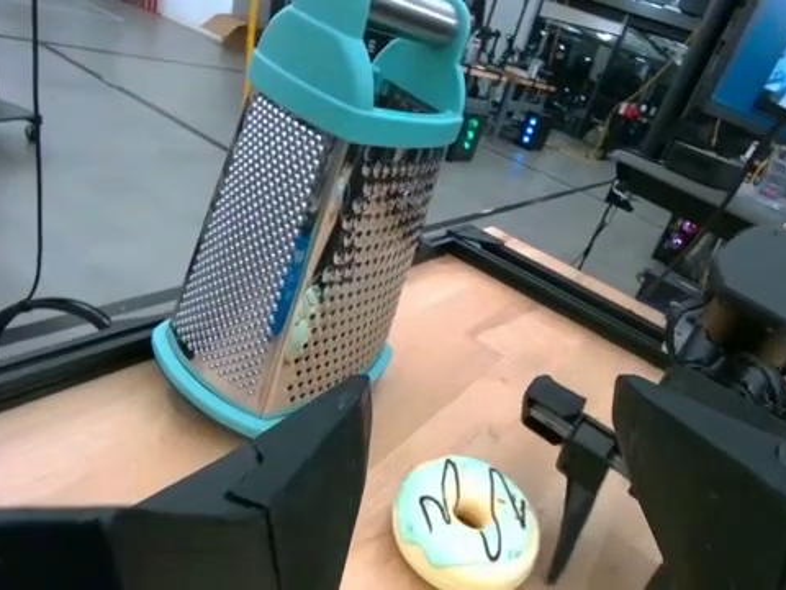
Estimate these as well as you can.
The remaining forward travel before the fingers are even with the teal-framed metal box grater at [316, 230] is 0.157 m.
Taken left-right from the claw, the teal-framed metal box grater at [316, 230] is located 0.072 m left.
